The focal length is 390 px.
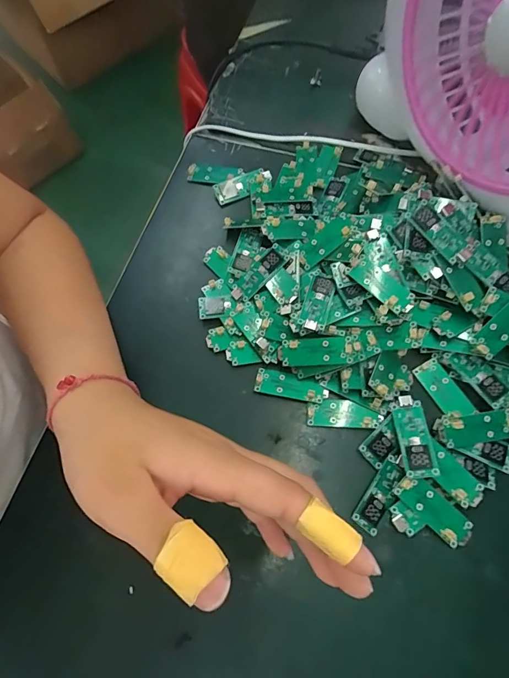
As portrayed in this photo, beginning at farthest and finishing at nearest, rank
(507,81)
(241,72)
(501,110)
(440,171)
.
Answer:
(241,72), (440,171), (501,110), (507,81)

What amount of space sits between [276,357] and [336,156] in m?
0.201

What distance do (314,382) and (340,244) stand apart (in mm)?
102

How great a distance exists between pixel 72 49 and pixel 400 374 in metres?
1.631

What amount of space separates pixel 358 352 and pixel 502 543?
0.143 metres

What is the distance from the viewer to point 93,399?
19.1 centimetres

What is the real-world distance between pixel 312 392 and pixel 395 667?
0.527 ft

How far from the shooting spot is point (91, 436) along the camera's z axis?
172 mm

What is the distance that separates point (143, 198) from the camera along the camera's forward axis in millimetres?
1667

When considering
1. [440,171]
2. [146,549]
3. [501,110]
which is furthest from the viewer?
[440,171]

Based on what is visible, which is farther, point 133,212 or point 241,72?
point 133,212

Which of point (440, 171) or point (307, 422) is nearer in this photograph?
point (307, 422)

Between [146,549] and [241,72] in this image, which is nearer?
[146,549]

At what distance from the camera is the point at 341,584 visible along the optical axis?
172 mm

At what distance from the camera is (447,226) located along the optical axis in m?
0.267

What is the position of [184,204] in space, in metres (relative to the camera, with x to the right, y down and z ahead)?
(-0.062, -0.118, 0.347)

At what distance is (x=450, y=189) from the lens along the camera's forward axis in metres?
0.290

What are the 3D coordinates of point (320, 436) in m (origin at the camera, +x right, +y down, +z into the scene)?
(0.045, 0.066, 0.268)

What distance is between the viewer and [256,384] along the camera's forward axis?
0.280 metres

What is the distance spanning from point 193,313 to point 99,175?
1.616 metres

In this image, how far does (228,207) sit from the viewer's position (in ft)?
1.112

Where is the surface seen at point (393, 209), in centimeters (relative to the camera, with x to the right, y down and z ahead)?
(10.2, -9.4, 28.8)

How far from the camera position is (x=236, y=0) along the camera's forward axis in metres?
0.559
